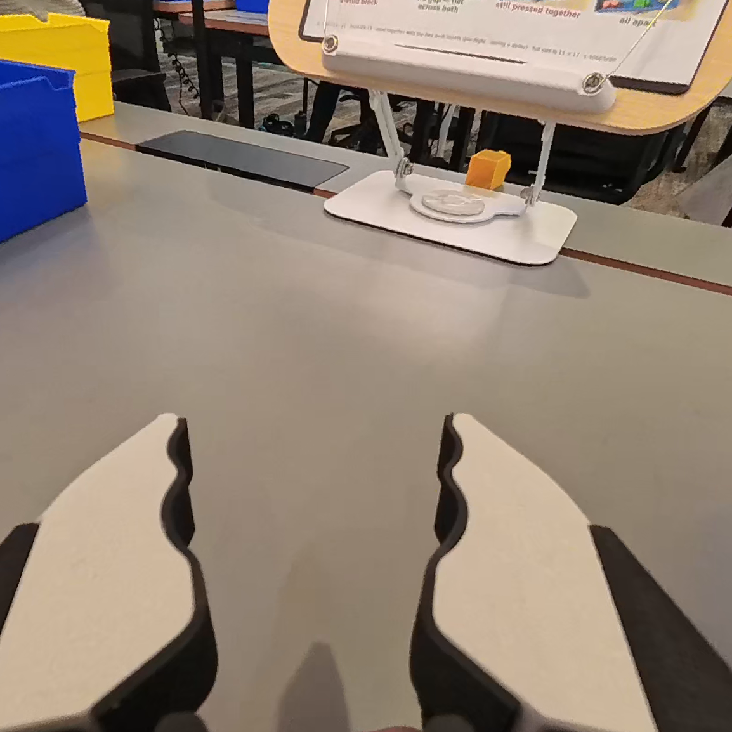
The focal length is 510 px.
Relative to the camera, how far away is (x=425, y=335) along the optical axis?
1.199 feet

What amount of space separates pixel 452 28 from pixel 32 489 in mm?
414

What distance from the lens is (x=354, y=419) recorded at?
0.929 feet

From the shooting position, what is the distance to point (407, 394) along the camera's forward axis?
308 mm

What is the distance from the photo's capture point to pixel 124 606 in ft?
0.216

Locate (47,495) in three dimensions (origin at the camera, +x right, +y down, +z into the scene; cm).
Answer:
(-14.6, 6.0, 21.5)

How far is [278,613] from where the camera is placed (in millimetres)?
182

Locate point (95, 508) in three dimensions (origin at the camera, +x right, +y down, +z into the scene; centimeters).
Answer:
(-4.9, 2.6, 8.4)

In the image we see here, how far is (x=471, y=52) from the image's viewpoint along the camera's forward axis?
0.417 meters

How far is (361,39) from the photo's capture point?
1.449 feet

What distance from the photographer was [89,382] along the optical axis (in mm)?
284

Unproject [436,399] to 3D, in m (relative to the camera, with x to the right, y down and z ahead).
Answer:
(0.040, 0.024, 0.306)

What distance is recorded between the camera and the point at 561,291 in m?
0.440

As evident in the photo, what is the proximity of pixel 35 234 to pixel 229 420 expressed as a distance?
0.299 m
